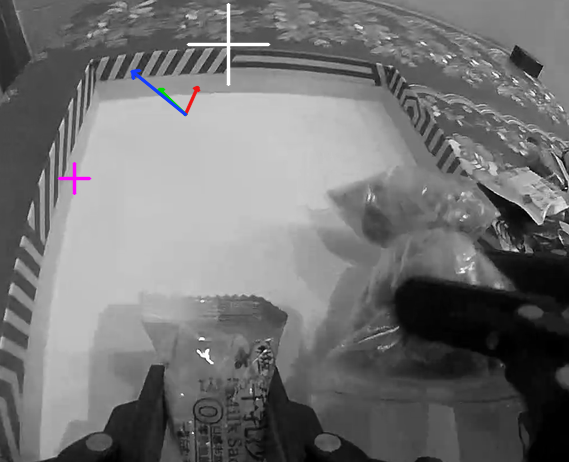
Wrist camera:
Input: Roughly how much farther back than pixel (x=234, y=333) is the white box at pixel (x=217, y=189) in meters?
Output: 0.088 m
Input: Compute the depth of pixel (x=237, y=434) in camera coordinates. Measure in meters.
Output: 0.086 m
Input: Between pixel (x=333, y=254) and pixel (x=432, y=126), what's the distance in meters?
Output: 0.116 m
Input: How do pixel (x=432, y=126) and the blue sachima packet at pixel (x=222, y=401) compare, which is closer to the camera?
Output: The blue sachima packet at pixel (x=222, y=401)
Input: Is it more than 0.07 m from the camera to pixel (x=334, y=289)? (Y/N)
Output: Y
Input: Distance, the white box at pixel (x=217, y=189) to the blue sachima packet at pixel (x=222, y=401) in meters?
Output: 0.122 m
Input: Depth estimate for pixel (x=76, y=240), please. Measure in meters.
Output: 0.154 m
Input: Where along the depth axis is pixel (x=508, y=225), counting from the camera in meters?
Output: 0.231 m
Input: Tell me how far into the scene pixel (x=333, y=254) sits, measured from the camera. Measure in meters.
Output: 0.177 m
